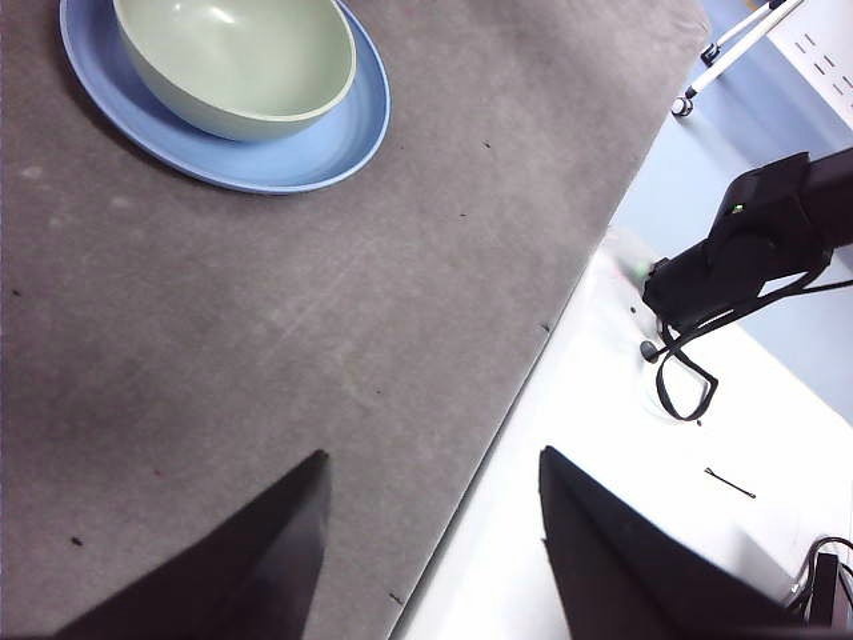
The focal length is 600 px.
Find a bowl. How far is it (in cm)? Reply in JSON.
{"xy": [249, 70], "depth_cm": 41.0}
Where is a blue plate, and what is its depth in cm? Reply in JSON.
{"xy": [324, 154], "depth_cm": 40.9}
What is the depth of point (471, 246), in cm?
45.2
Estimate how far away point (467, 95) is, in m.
0.513
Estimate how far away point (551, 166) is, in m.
0.532
